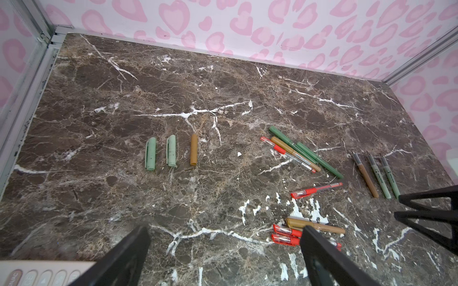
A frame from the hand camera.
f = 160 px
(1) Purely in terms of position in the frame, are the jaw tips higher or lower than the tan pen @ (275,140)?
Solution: Lower.
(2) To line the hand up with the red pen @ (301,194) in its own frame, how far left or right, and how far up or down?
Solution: 16.6 cm to the right / 16.0 cm down.
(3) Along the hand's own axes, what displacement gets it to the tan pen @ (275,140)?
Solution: 12.4 cm to the right / 8.0 cm down / 28.0 cm forward.
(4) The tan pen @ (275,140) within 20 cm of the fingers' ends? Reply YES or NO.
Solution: NO.
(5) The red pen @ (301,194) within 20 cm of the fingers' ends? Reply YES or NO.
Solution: NO.
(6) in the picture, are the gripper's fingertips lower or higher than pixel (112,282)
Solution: Higher.
